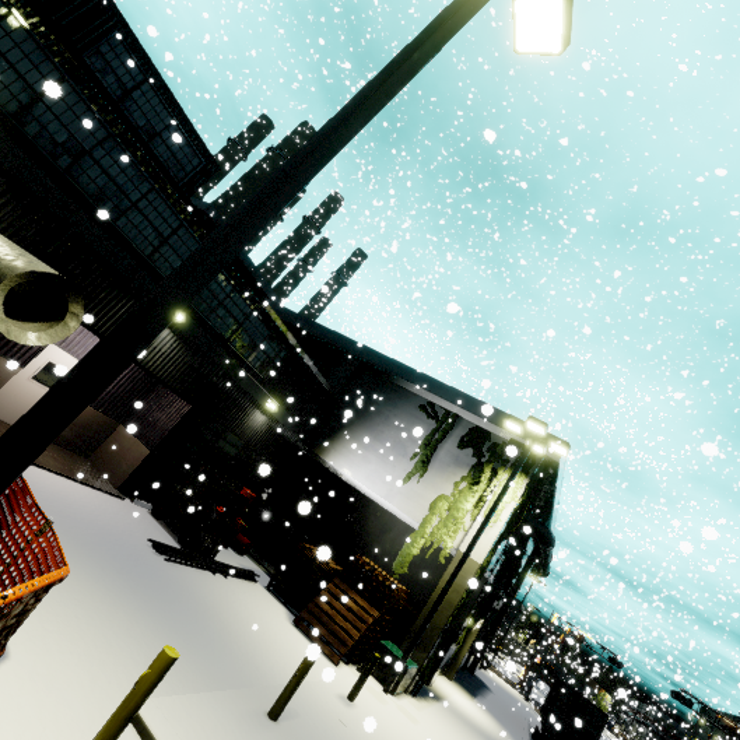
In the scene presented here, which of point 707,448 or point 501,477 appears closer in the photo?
point 707,448

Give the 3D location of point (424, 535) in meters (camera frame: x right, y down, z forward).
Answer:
(2.26, 6.66, 17.81)

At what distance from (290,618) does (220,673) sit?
21.9 ft

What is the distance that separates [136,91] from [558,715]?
99.3 ft

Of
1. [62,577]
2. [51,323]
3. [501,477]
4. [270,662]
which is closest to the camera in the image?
[62,577]

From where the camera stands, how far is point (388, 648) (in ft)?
47.3

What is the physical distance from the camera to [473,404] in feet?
62.9

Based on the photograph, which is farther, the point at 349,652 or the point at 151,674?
the point at 349,652

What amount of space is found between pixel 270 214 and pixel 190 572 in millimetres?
11779

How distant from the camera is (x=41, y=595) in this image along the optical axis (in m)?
5.21

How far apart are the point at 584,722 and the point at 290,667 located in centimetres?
1798

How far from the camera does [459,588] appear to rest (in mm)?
16004

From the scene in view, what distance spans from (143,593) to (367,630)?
778 centimetres

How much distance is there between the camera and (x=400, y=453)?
20.1 meters

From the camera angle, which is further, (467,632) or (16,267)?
(467,632)

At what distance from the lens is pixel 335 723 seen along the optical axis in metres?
9.23

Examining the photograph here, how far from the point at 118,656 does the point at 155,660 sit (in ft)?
8.84

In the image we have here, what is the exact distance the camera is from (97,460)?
1554 cm

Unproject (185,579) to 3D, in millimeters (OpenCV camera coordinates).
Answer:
(-4675, 5382, 11651)

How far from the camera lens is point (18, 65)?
9.41 metres

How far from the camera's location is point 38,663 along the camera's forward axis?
5.73 meters

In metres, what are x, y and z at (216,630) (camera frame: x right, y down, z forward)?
(-3.38, 5.80, 10.07)

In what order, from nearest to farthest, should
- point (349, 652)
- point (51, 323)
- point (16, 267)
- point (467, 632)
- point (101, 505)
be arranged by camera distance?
point (16, 267) < point (51, 323) < point (101, 505) < point (349, 652) < point (467, 632)
